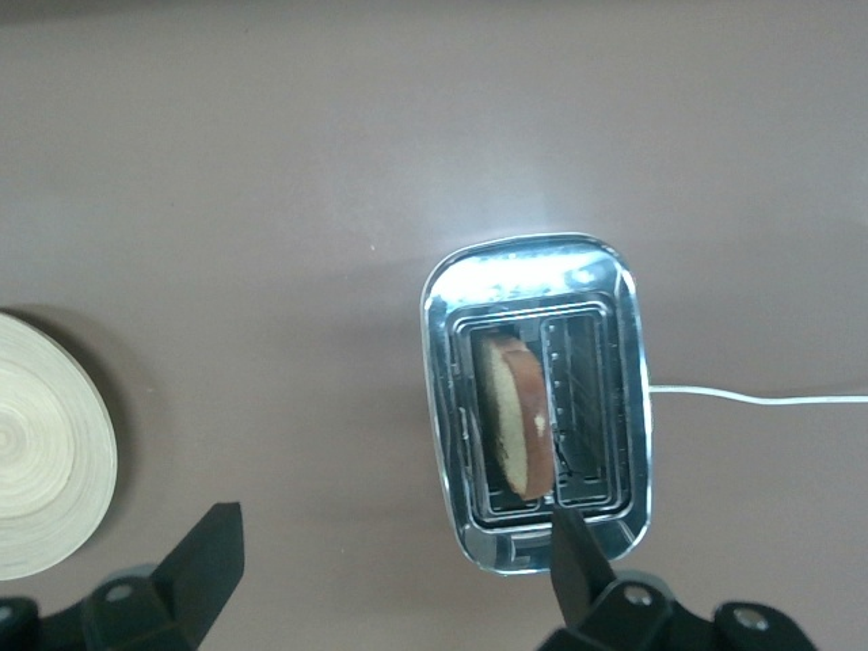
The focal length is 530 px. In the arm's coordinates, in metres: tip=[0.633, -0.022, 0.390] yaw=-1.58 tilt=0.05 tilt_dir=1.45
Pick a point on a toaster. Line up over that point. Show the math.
Toaster: at (536, 265)
Where the gripper would land: (434, 377)
Gap right in the image: about 0.072 m
Gap up in the image: about 0.079 m
Image right, in the arm's axes = (cos(yaw), sin(yaw)) = (cos(-1.58), sin(-1.58)) = (-0.009, -1.000)
Image up, in the arm's axes = (-sin(yaw), cos(yaw)) = (1.000, -0.009)
Move = gap right * image right + gap up * image up = 0.072 * (-0.009, -1.000) + 0.079 * (1.000, -0.009) = (0.078, -0.073) m
Target = tip + move = (0.633, -0.022) + (0.078, -0.073) = (0.711, -0.095) m
Distance to move = sqrt(0.078^2 + (-0.073)^2) = 0.107 m
Lined up to begin with (within 0.02 m)? 0.107 >= 0.02, so no
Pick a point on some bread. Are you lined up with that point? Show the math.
Bread: at (522, 415)
Where the gripper would land: (434, 377)
Gap right in the image: about 0.057 m
Gap up in the image: about -0.013 m
Image right, in the arm's axes = (cos(yaw), sin(yaw)) = (cos(-1.58), sin(-1.58)) = (-0.009, -1.000)
Image up, in the arm's axes = (-sin(yaw), cos(yaw)) = (1.000, -0.009)
Move = gap right * image right + gap up * image up = 0.057 * (-0.009, -1.000) + (-0.013) * (1.000, -0.009) = (-0.014, -0.057) m
Target = tip + move = (0.633, -0.022) + (-0.014, -0.057) = (0.619, -0.079) m
Distance to move = sqrt((-0.014)^2 + (-0.057)^2) = 0.059 m
Lined up (within 0.02 m)? 0.059 >= 0.02, so no
